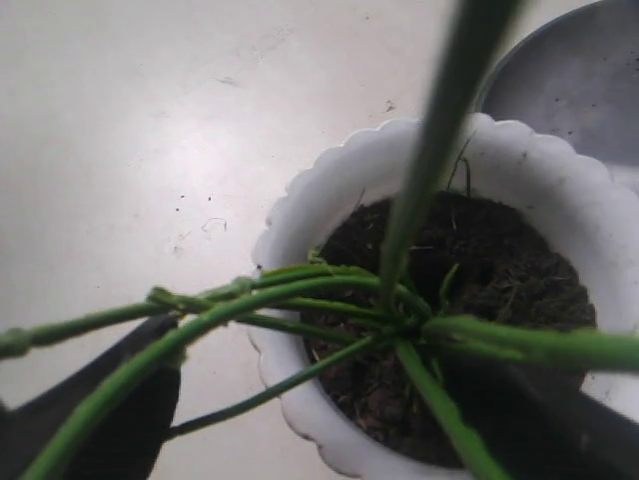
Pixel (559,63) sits 0.273 meters from the camera.
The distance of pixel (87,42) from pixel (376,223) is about 0.284 meters.
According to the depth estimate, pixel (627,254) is 0.147 meters from the camera.
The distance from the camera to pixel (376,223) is 0.181 meters.
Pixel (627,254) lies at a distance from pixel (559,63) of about 0.163 meters.
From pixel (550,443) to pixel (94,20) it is 0.397 meters.
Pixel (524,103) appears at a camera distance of 0.269 meters.
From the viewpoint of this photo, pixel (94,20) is 0.367 meters away.
